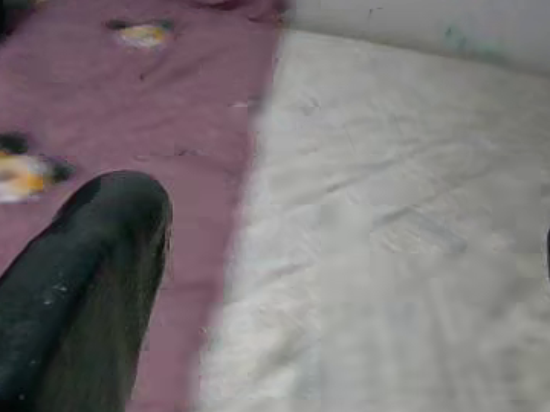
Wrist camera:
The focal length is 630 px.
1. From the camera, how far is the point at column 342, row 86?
1.108 m.
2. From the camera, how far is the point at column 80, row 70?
0.934 m.
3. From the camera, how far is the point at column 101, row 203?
0.088 m.
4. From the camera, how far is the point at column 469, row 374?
0.592 m.
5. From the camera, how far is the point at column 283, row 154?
0.878 m.
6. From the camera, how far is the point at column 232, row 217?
0.715 m.
